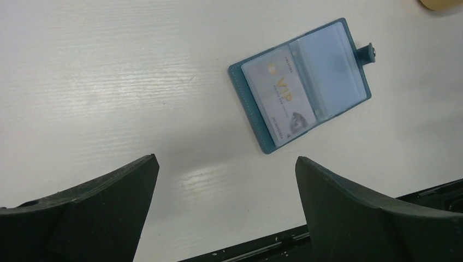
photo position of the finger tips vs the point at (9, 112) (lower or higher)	lower
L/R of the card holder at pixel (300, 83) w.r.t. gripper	right
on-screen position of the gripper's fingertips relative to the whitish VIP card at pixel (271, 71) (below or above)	below
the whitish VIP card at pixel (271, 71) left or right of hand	right
